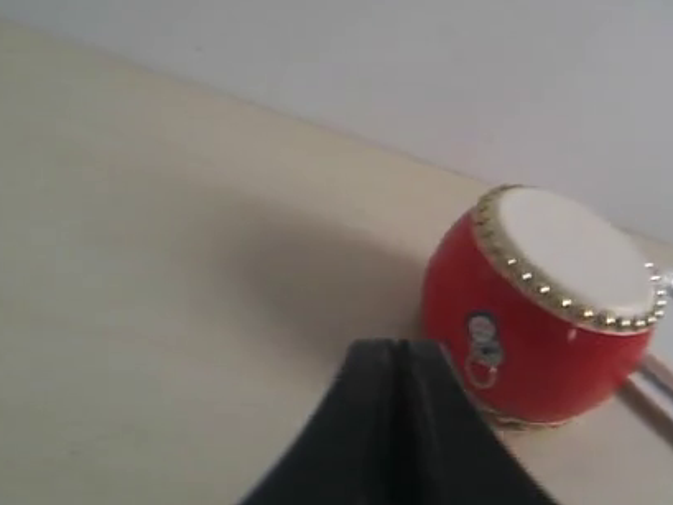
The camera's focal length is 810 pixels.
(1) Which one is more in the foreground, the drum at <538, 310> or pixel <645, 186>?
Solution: the drum at <538, 310>
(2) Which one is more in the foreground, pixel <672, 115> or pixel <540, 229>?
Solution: pixel <540, 229>
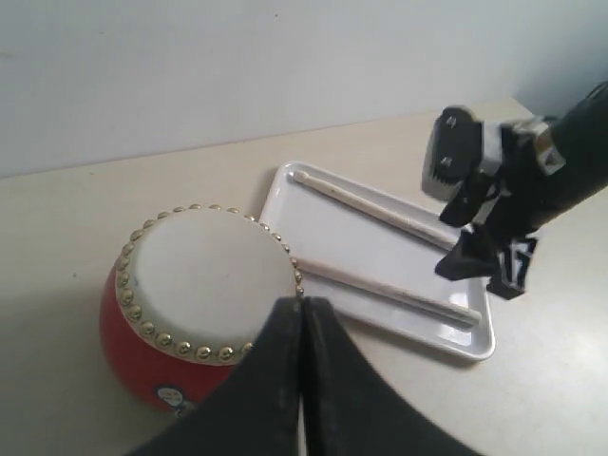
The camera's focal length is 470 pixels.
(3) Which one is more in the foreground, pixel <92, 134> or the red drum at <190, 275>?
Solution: the red drum at <190, 275>
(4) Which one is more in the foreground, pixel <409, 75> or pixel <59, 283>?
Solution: pixel <59, 283>
